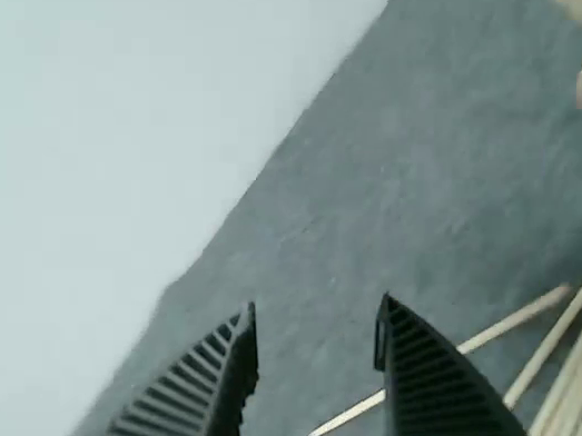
How far away from the viewer does point (15, 295) sit? Write numbers in words.
Fifty centimetres
Give me the range from the camera to point (60, 101). Write numbers in words.
Forty-three centimetres
Distance from camera to point (163, 330): does it exceed 80 centimetres? Write 1 for yes and 0 for no.
0
How far is point (411, 294) from me, looking through this camera? Write numbers in words.
Thirty-two centimetres
How far is point (548, 295) away from point (60, 101)? Write numbers in words.
Thirty-nine centimetres
Let me know the depth of point (526, 100). Write numbers in words.
Thirty-three centimetres
Nearer to camera: point (402, 200), or point (548, 295)?
Point (548, 295)
